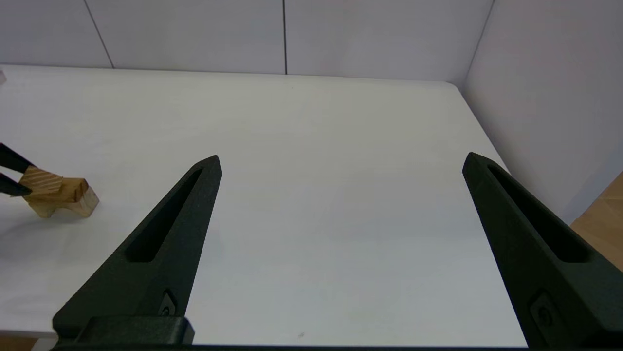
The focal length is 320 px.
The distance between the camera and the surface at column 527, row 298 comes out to 8.3 cm.
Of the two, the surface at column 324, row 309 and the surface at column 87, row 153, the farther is the surface at column 87, row 153.
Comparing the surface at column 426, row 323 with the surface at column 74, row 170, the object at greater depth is the surface at column 74, row 170.
